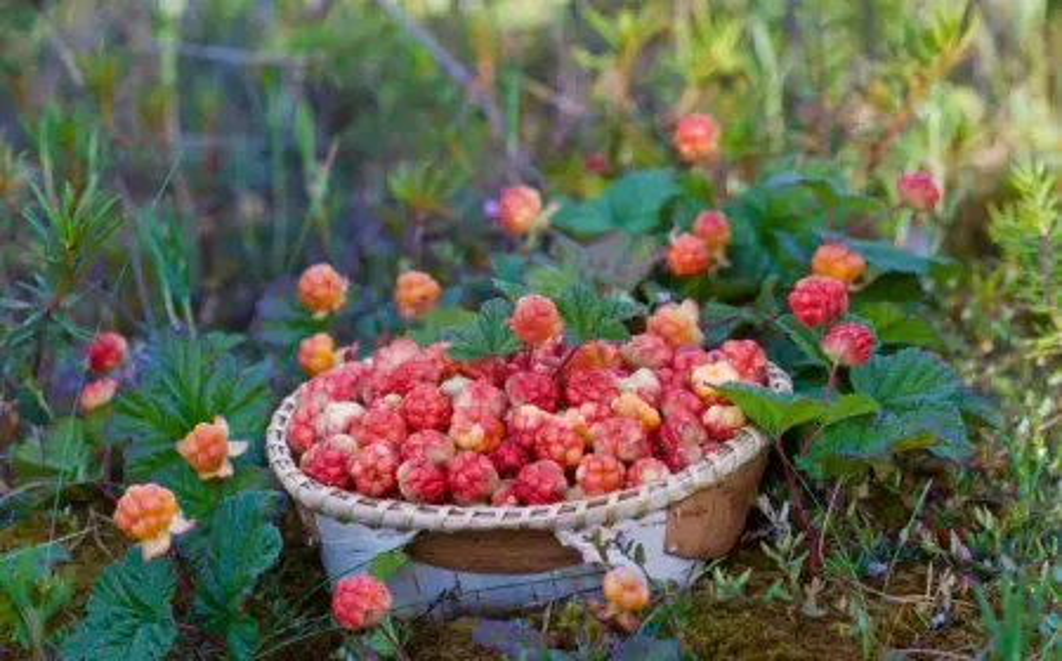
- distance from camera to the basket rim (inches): 28.2
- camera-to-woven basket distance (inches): 28.6
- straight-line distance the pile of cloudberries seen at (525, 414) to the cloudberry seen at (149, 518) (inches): 5.8
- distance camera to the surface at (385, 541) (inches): 29.1
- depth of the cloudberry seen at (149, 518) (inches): 27.1
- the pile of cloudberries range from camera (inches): 29.7
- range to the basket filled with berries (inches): 29.9
